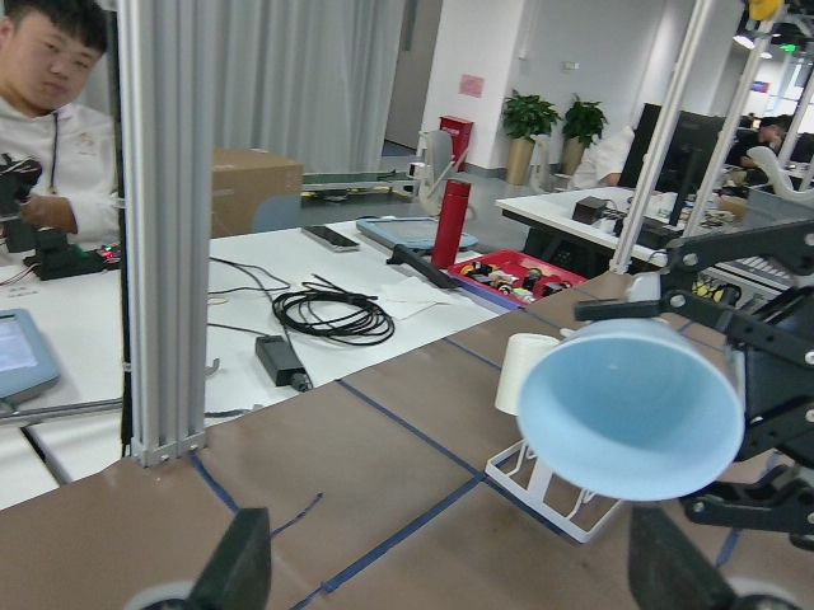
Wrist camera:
Operator: Distance of the light blue plastic cup at (628, 413) from the lens?
Robot: 28.1 centimetres
Operator: Does the end effector need a leftward or rightward shift to align with the light blue plastic cup at (628, 413)?
Robot: right
